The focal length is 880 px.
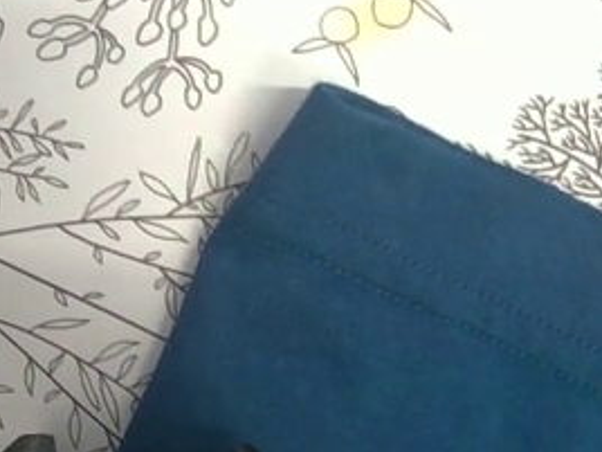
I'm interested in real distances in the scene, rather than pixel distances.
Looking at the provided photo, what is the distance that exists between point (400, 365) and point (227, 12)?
0.215ft

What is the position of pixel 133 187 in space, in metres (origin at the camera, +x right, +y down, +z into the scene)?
(-0.027, -0.006, 0.144)

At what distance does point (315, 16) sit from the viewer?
5.85 inches

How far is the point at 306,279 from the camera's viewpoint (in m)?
0.151

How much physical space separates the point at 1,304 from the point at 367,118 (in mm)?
67

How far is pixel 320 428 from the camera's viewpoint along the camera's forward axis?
15.4cm

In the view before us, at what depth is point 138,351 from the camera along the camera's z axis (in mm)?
146

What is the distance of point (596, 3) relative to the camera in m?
0.159

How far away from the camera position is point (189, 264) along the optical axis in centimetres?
14.7

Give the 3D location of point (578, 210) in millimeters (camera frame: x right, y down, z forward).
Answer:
(46, -2, 161)

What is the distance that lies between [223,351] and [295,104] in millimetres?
42

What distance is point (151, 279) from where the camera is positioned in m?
0.145

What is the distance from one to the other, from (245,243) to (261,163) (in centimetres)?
1.3

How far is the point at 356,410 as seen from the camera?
0.155 metres

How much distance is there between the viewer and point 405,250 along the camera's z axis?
0.155 metres

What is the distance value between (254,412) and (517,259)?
0.052m

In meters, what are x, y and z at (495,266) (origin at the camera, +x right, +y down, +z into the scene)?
(0.033, 0.007, 0.159)

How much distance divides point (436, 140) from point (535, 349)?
4.1 cm
